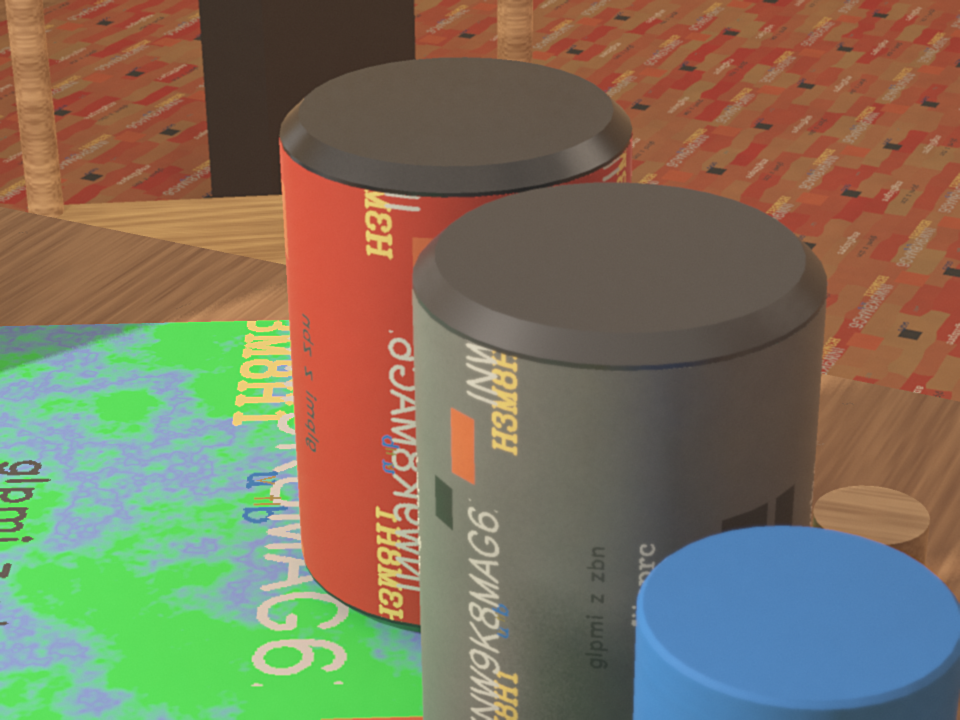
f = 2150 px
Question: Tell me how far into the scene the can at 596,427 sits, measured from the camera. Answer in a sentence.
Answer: In this image, the depth of the can at 596,427 is roughly 35.7 cm.

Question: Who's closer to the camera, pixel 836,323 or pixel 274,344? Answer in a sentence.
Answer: Comparing how far pixel 836,323 and pixel 274,344 are from the camera, the nearer is pixel 274,344.

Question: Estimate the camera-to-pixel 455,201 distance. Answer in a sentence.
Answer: Pixel 455,201 has a depth from the camera of 41.9 cm.

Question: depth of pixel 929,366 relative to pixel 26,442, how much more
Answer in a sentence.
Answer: From the camera, pixel 929,366 is more distant than pixel 26,442 by 193.5 cm.

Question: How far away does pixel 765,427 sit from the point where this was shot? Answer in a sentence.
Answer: The camera is separated from pixel 765,427 by 36.6 cm.

